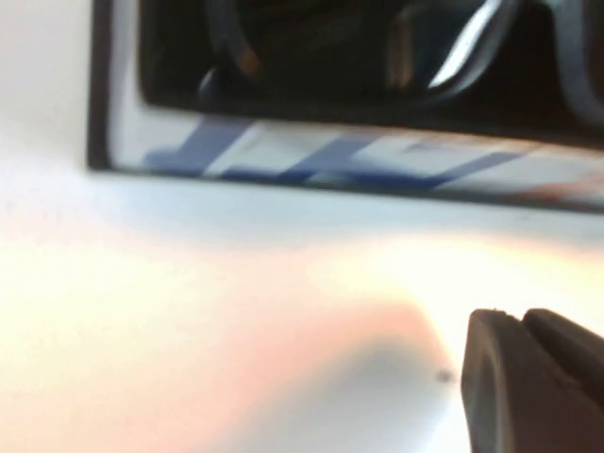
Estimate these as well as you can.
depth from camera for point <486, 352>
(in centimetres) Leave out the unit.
9.3

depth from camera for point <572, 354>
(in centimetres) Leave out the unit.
9.0

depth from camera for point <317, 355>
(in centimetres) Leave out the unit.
11.9

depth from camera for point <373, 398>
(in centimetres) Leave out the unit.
12.2

